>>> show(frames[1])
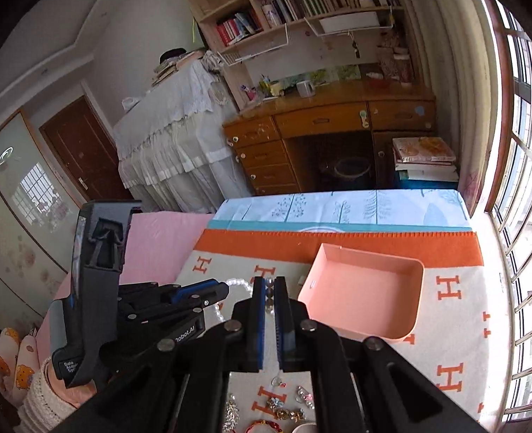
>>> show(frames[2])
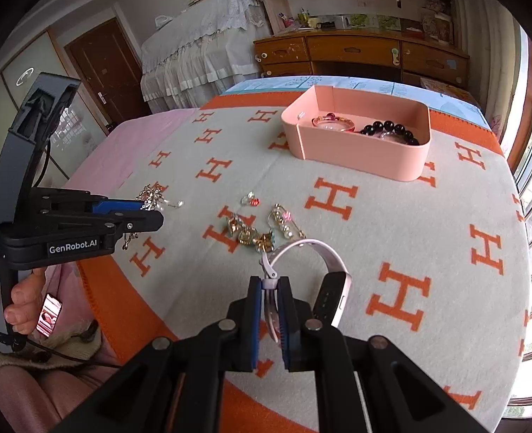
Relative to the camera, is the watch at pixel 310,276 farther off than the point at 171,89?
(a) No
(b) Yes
(a) No

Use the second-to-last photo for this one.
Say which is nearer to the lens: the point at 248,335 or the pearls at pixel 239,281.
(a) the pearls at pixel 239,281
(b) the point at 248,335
(b) the point at 248,335

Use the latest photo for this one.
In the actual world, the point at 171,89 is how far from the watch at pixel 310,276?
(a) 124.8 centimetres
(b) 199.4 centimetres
(b) 199.4 centimetres

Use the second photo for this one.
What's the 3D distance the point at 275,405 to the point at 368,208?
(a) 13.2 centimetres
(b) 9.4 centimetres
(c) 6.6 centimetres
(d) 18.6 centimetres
(d) 18.6 centimetres

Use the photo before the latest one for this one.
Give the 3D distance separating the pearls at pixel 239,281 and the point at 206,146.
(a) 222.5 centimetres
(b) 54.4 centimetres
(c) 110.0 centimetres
(c) 110.0 centimetres

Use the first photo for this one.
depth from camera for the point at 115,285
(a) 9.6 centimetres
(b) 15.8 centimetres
(a) 9.6 centimetres

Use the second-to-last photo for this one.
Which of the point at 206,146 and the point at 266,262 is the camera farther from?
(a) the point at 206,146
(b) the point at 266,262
(a) the point at 206,146

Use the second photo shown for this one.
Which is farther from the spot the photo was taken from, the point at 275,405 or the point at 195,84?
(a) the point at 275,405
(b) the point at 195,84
(b) the point at 195,84

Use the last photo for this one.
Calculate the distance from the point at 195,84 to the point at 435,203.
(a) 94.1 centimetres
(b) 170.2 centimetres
(b) 170.2 centimetres

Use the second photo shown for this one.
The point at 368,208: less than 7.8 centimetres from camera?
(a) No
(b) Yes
(a) No

